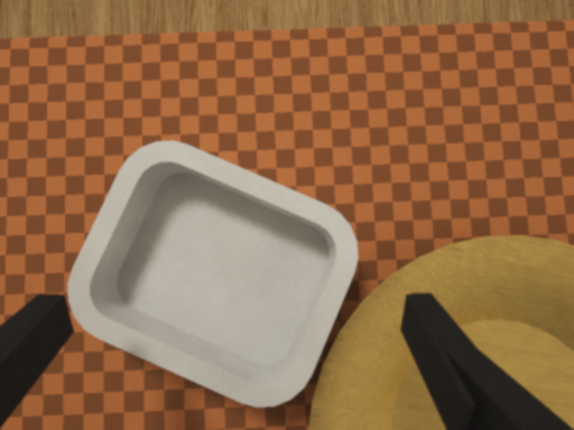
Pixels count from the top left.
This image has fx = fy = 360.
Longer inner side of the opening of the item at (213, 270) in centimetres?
7.4
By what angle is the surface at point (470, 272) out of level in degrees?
17
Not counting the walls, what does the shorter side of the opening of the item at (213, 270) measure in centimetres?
5.7
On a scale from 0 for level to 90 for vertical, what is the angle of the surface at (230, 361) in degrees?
90
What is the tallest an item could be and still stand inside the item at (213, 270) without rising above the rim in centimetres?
2.0
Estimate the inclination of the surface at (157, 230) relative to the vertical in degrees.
90
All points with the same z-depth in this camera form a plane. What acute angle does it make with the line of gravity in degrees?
85
